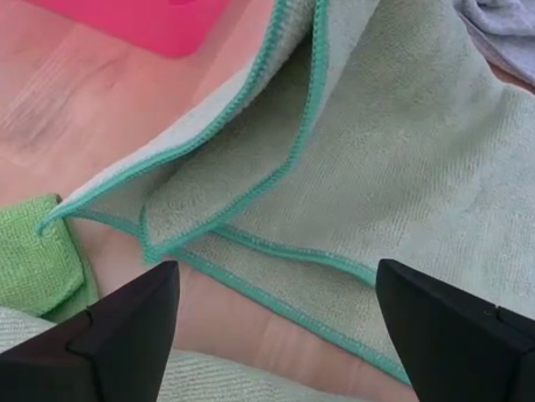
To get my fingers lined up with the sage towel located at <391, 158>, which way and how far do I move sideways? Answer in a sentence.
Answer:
Seen from the wrist camera, the sage towel located at <391, 158> is offset from the fingertips by 7.9 centimeters to the right.
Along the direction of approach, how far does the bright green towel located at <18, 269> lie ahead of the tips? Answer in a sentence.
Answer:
Moving straight along its axis, the tool tip reaches the level of the bright green towel located at <18, 269> after 5.6 centimeters.
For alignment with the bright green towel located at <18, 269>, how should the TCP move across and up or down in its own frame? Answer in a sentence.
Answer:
In gripper coordinates, pointing the fingers straight at the bright green towel located at <18, 269> calls for a shift of 11.5 centimeters to the left and 2.7 centimeters down.
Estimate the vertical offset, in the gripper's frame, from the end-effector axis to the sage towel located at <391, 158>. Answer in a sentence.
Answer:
To bring the jaws onto the sage towel located at <391, 158> vertically in the wrist view, the gripper should travel 0.8 centimeters up.
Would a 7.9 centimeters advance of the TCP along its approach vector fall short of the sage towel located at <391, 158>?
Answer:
Yes
